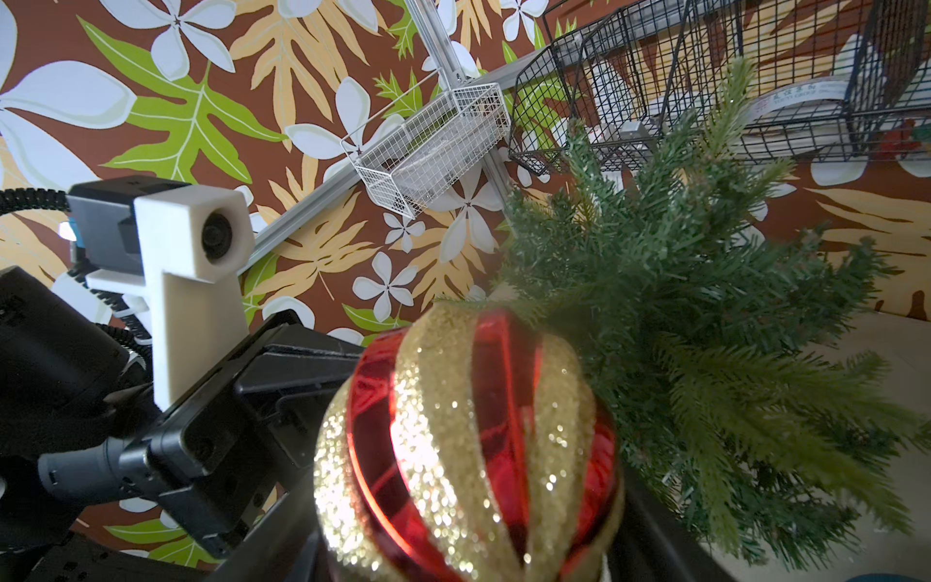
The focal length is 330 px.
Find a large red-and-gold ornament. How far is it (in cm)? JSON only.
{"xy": [467, 469], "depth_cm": 5.7}
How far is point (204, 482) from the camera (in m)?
0.125
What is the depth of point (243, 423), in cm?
13.9
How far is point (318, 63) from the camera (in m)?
0.569
